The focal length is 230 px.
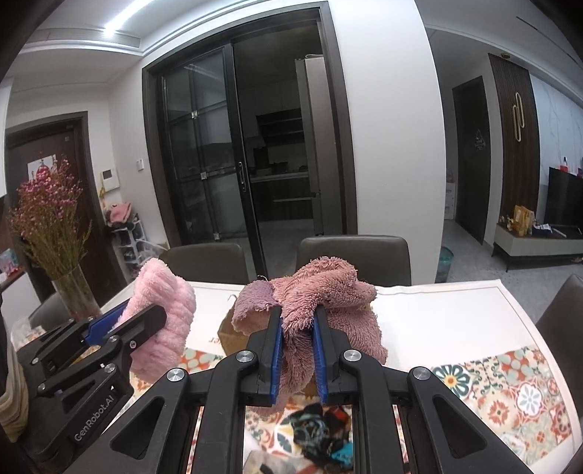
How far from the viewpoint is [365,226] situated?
56.15 inches

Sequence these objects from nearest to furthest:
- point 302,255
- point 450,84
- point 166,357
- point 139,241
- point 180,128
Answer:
point 166,357 → point 302,255 → point 180,128 → point 139,241 → point 450,84

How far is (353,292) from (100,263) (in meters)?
2.327

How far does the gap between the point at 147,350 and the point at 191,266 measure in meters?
0.776

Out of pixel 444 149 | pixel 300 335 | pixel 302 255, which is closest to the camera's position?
pixel 300 335

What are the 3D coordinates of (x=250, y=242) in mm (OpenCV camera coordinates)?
(-318, 38, 1774)

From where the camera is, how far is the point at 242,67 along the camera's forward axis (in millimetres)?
2378

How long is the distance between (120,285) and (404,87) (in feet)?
9.372

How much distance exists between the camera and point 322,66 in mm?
1248

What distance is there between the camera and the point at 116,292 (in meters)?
1.745

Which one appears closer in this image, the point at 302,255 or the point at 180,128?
the point at 302,255

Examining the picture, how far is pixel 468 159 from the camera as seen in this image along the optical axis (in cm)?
236.2

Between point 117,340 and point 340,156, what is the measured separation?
1.467 metres

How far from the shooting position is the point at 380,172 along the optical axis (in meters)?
1.275

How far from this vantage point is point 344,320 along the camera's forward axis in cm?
11.8

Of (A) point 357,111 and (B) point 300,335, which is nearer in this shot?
(B) point 300,335

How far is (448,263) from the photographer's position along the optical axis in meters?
1.564

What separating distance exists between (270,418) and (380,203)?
4.294 feet

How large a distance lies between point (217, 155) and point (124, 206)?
1.053m

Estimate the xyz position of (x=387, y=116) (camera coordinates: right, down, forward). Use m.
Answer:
(0.557, -0.719, 1.134)

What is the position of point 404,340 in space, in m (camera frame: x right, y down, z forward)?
(0.251, 0.227, 0.426)

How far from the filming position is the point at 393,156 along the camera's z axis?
1215 mm
